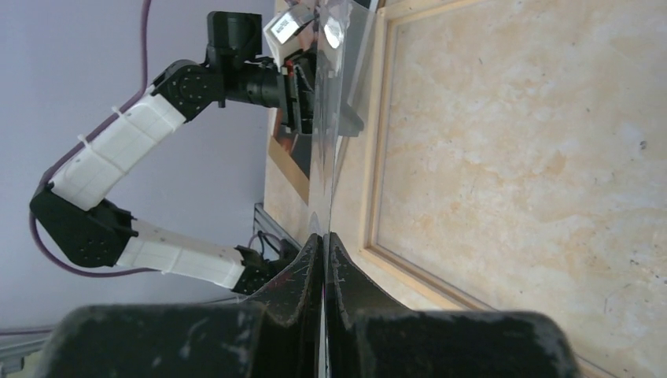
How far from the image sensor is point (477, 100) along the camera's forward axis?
341 millimetres

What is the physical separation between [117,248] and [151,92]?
21.7cm

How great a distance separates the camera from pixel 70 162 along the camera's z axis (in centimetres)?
42.0

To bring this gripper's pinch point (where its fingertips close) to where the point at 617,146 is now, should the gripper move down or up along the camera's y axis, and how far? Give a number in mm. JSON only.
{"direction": "up", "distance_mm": 53}

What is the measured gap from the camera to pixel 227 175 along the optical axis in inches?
35.06

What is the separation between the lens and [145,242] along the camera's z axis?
0.498 metres

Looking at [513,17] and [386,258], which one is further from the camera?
[386,258]

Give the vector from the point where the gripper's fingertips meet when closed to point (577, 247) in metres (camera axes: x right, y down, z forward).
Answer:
(0.200, 0.025, 0.121)

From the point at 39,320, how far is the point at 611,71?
1.080 m

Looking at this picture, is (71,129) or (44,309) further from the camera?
(44,309)

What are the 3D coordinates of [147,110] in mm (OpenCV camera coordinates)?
(-237, -103, 429)

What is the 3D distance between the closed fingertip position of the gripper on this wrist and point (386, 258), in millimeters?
339

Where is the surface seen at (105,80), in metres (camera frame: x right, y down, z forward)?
(-0.473, -0.230, 0.698)

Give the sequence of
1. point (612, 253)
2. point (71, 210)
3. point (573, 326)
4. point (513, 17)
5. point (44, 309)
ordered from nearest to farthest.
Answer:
point (612, 253) < point (573, 326) < point (513, 17) < point (71, 210) < point (44, 309)

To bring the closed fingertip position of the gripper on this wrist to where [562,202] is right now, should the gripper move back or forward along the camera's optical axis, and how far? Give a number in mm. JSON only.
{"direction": "forward", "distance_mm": 129}

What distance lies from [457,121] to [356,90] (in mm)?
192

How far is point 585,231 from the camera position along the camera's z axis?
0.265 meters

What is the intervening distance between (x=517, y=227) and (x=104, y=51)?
80.2 cm

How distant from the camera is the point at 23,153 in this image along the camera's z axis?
665mm

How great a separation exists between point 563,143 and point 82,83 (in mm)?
825

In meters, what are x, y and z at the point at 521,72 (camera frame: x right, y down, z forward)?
(0.168, -0.106, 0.301)

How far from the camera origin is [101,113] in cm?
71.1

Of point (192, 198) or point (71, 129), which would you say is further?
point (192, 198)

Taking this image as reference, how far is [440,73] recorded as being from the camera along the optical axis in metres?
0.379

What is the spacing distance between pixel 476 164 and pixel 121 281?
86.0 centimetres

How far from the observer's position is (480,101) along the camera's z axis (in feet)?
1.108

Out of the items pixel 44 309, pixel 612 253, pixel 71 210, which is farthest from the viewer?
pixel 44 309
